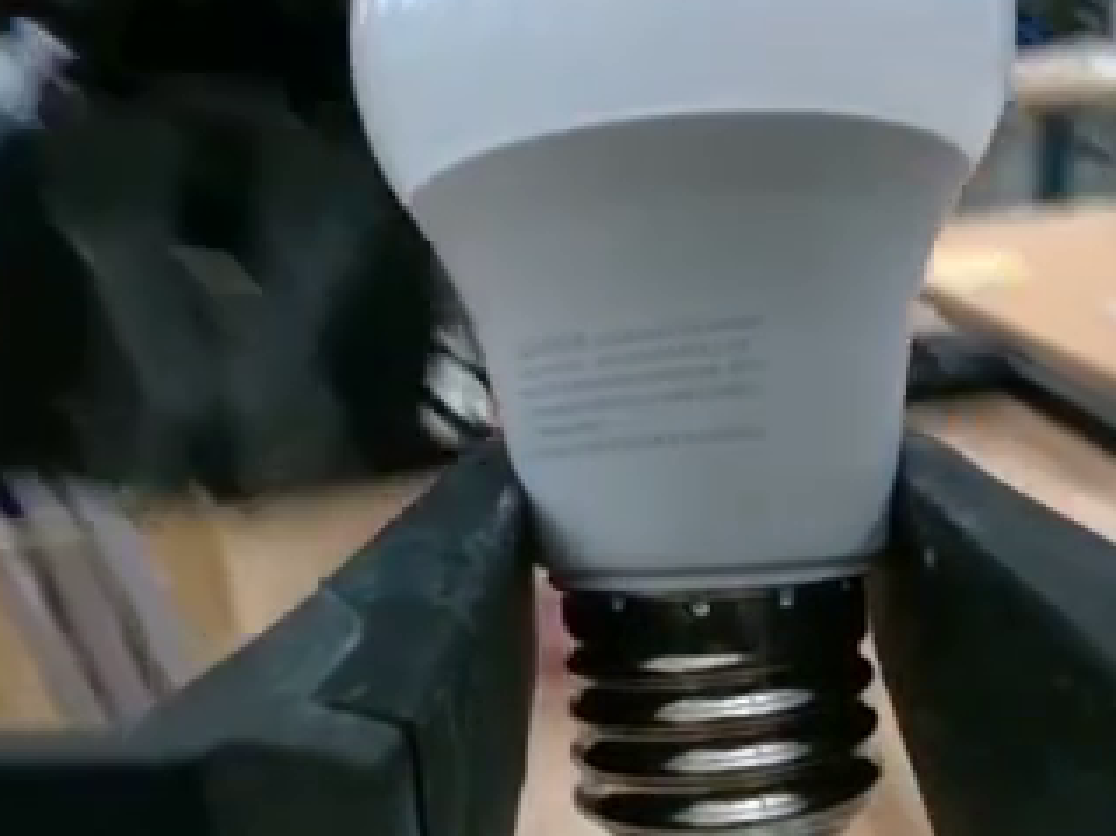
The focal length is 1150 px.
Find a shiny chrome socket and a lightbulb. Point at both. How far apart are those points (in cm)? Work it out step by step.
Shiny chrome socket: pixel (725, 718), depth ≈ 9.0 cm
Lightbulb: pixel (680, 26), depth ≈ 8.3 cm
Offset in the image plane ≈ 5.3 cm
Depth offset = 9.0 − 8.3 = 0.7 cm
Straight-line distance = √(offset in the image plane² + depth offset²) = √(5.3² + 0.7²) = 5.3 cm
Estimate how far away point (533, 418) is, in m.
0.095
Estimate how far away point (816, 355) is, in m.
0.091
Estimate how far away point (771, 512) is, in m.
0.090
